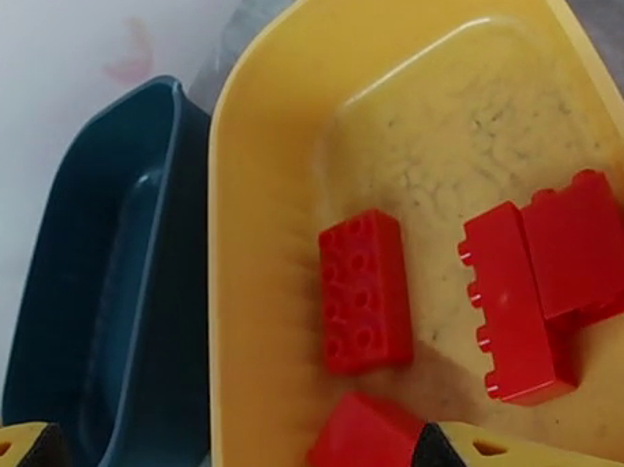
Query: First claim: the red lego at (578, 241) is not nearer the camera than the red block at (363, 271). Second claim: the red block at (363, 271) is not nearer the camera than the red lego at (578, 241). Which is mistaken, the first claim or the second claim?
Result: The first claim
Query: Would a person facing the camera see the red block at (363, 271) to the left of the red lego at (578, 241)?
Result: No
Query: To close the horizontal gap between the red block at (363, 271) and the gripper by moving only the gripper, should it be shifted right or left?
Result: Right
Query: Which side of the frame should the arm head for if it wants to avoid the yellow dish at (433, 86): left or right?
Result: Left
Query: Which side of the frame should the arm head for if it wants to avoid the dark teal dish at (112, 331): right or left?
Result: Right
